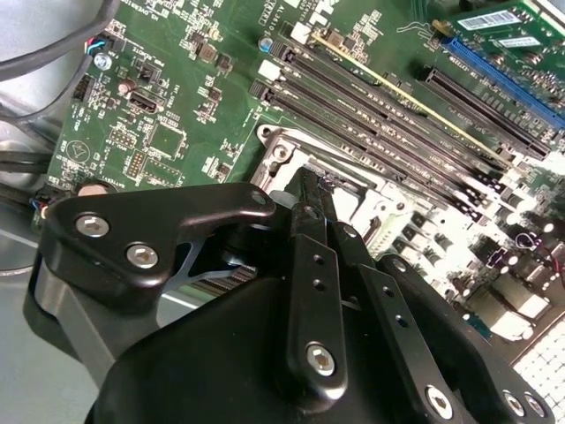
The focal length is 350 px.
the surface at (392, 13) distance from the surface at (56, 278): 0.18m
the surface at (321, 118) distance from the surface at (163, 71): 0.08m
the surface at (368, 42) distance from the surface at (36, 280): 0.17m
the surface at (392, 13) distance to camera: 0.17m
